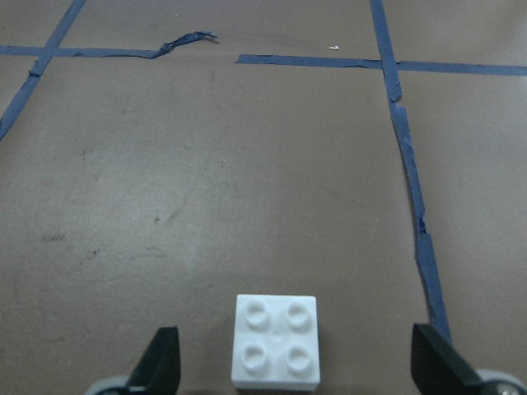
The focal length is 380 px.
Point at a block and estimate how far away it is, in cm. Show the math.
Position in the image: (275, 349)
Edges: (234, 341), (317, 343)
Size in pixels = √((317 - 234)² + (343 - 341)²) = 83 px
Actual size ≈ 3.1 cm
Depth = focal length × actual size / size in pixels = 380 × 3.1 / 83 = 14.2 cm
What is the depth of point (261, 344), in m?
0.140
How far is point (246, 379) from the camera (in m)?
0.135
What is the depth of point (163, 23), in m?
0.292
